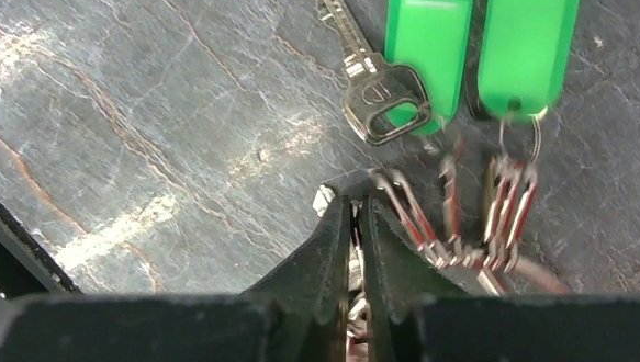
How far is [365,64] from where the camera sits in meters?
0.128

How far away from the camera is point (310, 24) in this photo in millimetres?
130

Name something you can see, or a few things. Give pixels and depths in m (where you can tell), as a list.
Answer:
- keyring (527, 266)
- bare silver key (360, 75): 0.130 m

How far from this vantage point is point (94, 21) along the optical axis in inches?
5.53

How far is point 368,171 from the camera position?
14.8 cm

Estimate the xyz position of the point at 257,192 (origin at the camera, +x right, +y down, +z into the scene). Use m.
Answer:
(-0.020, 0.004, 0.158)

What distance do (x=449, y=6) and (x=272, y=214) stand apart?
8.6 centimetres

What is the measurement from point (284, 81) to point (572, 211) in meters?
0.098

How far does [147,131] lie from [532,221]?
126 mm

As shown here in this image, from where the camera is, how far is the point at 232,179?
0.157 metres

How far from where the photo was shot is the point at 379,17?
0.126 meters

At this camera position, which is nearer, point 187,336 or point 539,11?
point 187,336

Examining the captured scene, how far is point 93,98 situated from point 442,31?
0.354 feet

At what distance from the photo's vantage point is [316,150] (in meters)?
0.148

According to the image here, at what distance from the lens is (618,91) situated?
0.124 m

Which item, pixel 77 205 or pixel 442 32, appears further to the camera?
pixel 77 205

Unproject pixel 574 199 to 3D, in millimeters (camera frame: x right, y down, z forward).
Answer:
(79, 6, 141)

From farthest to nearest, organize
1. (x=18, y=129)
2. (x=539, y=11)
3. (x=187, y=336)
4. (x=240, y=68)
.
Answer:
(x=18, y=129) → (x=240, y=68) → (x=539, y=11) → (x=187, y=336)
